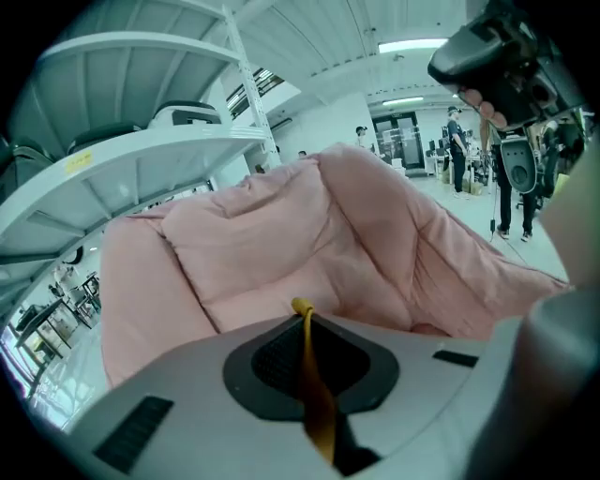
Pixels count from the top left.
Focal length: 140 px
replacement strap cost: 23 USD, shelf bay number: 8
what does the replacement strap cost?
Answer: The replacement strap costs 23 USD.
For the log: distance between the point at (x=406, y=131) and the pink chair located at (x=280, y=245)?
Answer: 640.3 centimetres
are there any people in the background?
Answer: Yes, a few people are in the room behind.
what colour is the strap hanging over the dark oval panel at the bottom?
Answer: It's a yellow-orange colour.
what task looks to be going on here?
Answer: It's not certain, but it looks like a robot is working at or getting ready to handle the big padded item in front of it.
